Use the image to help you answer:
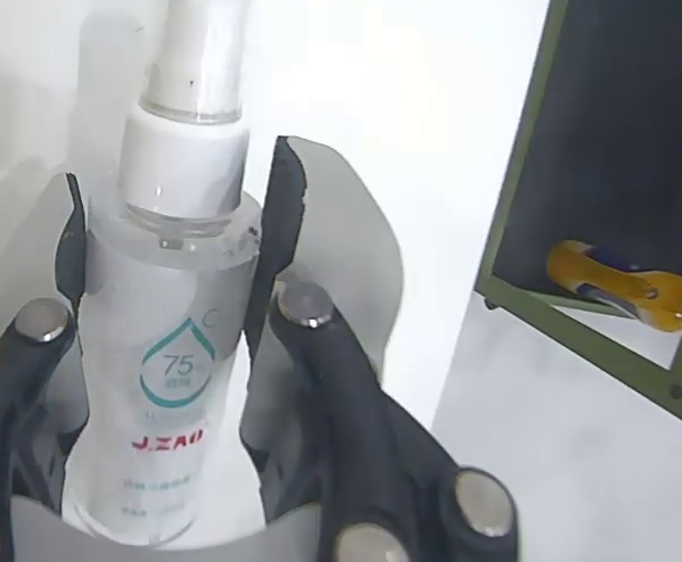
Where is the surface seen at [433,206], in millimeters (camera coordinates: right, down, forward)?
(29, -25, 195)

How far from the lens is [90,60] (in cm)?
14.6

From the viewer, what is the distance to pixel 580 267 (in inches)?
31.56

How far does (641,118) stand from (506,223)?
0.226m

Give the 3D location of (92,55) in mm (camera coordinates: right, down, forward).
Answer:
(-73, -67, 146)

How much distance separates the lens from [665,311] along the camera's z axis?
69.9cm

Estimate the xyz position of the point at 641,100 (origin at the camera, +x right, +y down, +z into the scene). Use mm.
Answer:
(388, -236, 795)

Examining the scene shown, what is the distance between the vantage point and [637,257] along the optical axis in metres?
0.885

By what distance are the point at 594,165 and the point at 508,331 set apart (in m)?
0.306

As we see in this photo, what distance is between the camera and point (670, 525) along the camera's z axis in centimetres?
122.6

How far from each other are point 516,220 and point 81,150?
716mm

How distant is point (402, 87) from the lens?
179mm

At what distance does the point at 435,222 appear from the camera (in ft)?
0.646

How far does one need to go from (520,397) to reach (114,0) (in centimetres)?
99.9

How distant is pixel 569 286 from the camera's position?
2.682 feet

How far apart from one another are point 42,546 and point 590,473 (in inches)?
47.21

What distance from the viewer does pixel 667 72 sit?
795mm
